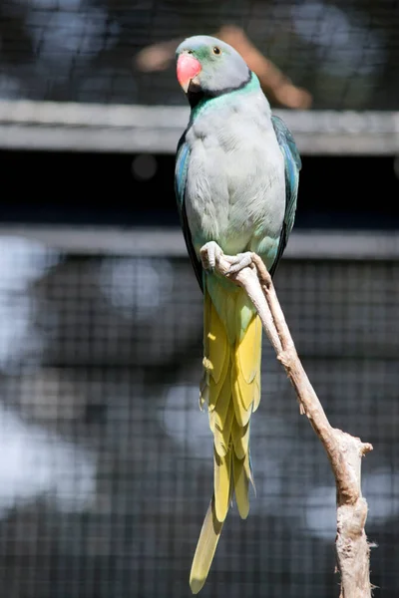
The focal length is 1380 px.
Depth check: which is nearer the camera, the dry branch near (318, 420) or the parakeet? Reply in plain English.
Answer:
It's the dry branch.
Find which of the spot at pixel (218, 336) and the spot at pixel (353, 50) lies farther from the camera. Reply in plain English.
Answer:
The spot at pixel (353, 50) lies farther out.
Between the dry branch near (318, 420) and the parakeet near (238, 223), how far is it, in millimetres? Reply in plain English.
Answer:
I'd say 234mm.
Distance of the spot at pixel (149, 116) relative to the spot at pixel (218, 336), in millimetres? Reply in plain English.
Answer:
Straight line: 203mm.
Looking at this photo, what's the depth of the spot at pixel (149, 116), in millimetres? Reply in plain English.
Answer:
About 1068mm from the camera.
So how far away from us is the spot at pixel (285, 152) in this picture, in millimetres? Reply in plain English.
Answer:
Roughly 988mm.
